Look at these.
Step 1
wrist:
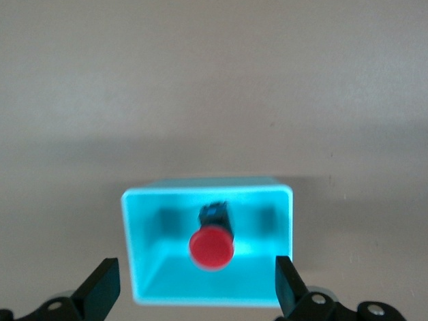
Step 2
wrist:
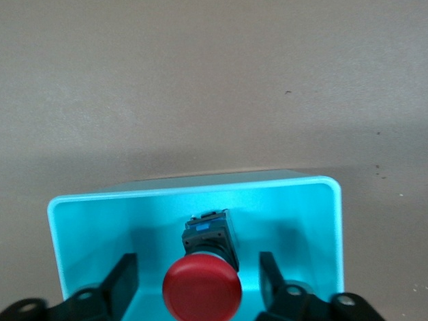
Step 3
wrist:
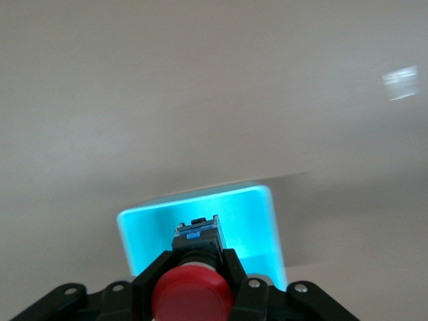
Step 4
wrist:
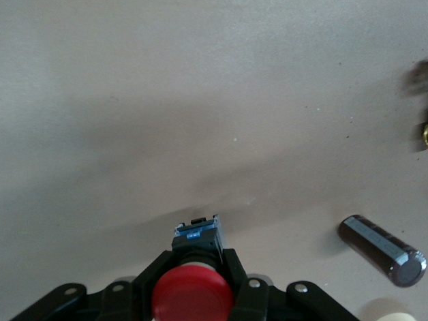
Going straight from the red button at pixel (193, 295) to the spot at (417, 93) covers 22.2 cm.
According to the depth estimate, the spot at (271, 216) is 22.5 cm from the camera.
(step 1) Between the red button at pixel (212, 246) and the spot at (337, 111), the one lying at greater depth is the spot at (337, 111).
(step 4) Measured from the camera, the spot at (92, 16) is 16.6 cm away.
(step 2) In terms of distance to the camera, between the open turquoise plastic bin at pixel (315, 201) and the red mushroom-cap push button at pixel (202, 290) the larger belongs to the open turquoise plastic bin.
